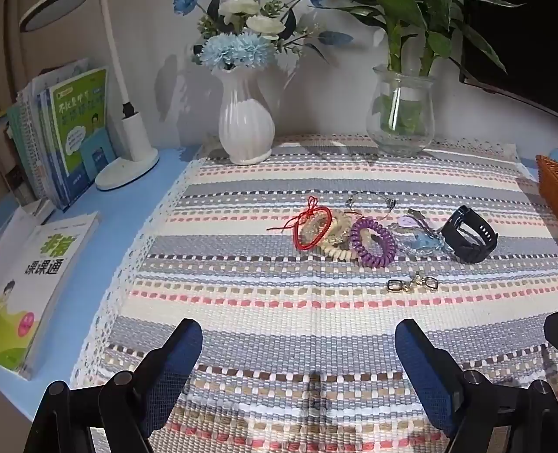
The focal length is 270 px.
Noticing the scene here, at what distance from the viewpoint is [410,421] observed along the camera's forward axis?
0.449 feet

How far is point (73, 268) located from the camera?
0.987 feet

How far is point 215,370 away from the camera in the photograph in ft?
0.619

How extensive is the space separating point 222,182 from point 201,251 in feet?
0.496

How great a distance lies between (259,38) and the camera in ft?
1.034

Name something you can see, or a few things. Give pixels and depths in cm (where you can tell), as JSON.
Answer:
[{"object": "cream bead bracelet", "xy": [336, 240]}, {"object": "white desk lamp", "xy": [128, 155], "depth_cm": 56.0}, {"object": "red string bracelet", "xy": [313, 229]}, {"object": "striped mat", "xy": [307, 385], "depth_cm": 17.3}, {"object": "purple coil band", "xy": [372, 243]}, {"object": "plant", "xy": [400, 118], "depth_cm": 39.9}]

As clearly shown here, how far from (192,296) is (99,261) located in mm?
174

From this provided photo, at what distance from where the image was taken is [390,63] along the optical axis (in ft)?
1.113

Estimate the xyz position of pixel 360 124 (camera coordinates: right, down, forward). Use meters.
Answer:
(0.163, -0.213, 0.510)

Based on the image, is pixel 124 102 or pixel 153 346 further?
pixel 124 102

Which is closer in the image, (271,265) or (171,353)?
(171,353)

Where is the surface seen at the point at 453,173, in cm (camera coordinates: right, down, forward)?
(30.1, -9.9, 39.0)

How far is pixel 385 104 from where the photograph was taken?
15.77 inches

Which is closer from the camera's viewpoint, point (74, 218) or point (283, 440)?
point (283, 440)

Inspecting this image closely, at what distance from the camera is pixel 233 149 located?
1.412ft

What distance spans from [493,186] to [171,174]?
58.7 centimetres

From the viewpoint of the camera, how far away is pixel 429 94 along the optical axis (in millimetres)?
362

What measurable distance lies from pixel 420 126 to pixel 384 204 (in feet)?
0.649
